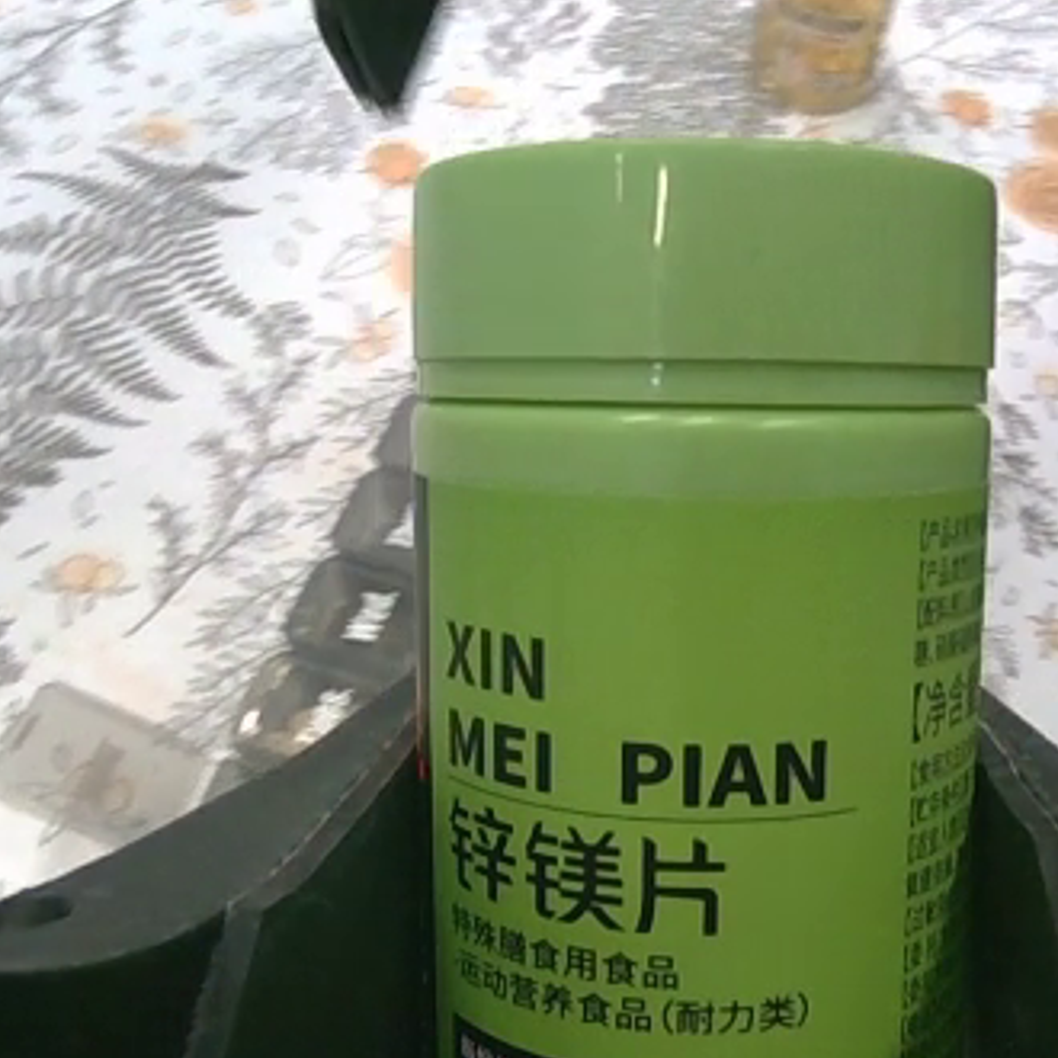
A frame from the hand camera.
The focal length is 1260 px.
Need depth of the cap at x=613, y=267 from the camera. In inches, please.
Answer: about 3.3 in
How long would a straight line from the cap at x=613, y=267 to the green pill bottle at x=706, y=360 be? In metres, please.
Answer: about 0.009 m
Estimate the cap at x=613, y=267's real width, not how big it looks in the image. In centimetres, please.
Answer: about 1.7 cm
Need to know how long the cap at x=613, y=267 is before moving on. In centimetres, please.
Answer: about 4.4 cm
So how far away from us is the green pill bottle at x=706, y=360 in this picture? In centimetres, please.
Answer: about 8.5 cm
